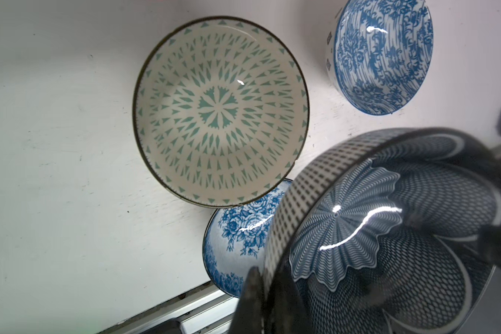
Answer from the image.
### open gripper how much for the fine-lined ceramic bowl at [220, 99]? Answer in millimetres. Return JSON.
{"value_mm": 113}

